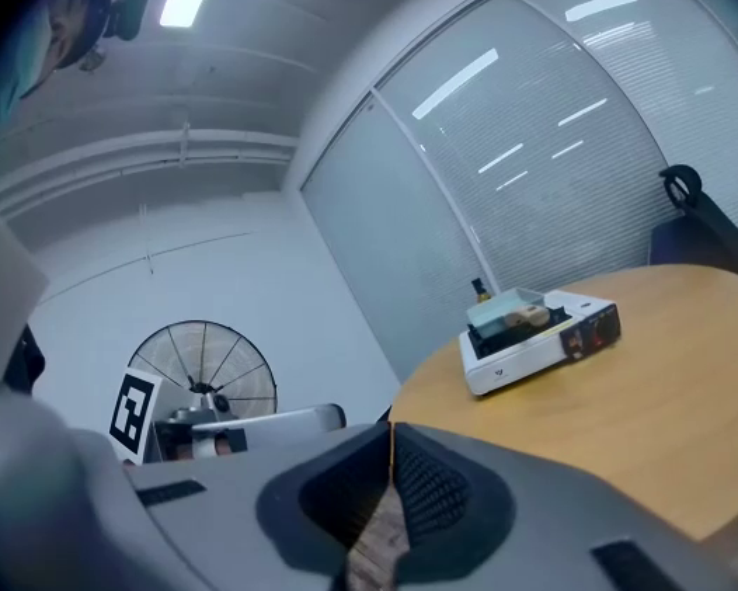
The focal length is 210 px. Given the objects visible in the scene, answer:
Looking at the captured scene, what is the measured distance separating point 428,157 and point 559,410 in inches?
52.74

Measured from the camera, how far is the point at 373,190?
1.440 meters

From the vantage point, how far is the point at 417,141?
3.696ft

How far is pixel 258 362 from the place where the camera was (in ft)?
3.438

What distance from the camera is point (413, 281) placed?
1.432 m

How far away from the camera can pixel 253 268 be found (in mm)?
1603

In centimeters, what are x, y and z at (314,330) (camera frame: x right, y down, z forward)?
(-42.1, 26.7, 161.9)

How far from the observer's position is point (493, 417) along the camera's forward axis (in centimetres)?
29.1

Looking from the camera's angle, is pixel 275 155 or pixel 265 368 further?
pixel 275 155

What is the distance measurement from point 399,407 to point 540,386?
14.25 inches

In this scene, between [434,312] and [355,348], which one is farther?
[355,348]

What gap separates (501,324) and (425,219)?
1.031 m

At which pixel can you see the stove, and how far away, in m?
(532, 350), 0.308 m

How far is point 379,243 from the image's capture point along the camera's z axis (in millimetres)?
1536

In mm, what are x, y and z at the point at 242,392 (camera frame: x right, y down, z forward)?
(-665, 479, 955)

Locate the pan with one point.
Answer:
[522, 305]

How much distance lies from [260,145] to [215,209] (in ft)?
2.334

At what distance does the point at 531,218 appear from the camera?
2.796 feet

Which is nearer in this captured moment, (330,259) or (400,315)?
(400,315)
